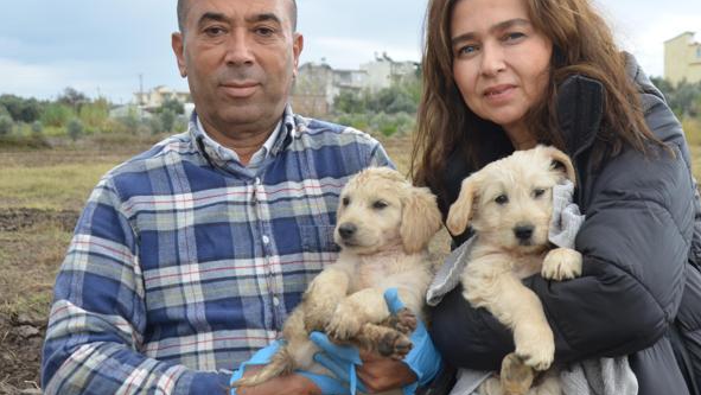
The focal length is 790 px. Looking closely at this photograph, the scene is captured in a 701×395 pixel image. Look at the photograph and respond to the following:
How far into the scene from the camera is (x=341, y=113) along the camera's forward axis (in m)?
45.7

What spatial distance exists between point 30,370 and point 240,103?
4.43 meters

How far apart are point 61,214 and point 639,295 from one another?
505 inches

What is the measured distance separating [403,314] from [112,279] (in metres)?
1.24

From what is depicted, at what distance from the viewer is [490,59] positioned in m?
3.45

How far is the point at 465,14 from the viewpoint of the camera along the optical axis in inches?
142

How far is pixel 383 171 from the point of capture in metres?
3.96

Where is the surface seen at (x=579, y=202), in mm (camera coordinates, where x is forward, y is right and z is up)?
(3239, 954, -20)

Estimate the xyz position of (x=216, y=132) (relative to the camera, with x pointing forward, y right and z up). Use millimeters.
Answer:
(3846, -649, 317)

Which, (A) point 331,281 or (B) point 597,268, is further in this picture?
(A) point 331,281

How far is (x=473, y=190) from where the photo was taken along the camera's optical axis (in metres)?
3.61

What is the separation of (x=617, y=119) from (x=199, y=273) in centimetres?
190

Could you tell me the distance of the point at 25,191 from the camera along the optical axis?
58.1 feet

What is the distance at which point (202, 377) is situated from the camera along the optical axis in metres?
3.28

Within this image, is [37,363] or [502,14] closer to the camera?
[502,14]

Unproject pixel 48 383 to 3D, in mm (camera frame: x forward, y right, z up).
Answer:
(3306, -1244, -767)

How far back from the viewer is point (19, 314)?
790 centimetres

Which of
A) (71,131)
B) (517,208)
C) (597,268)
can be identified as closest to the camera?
(597,268)

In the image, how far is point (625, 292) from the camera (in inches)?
107

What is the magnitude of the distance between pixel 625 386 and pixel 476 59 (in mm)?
1559

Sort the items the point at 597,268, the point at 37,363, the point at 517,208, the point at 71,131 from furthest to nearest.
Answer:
the point at 71,131
the point at 37,363
the point at 517,208
the point at 597,268

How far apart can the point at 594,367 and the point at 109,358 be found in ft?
6.32
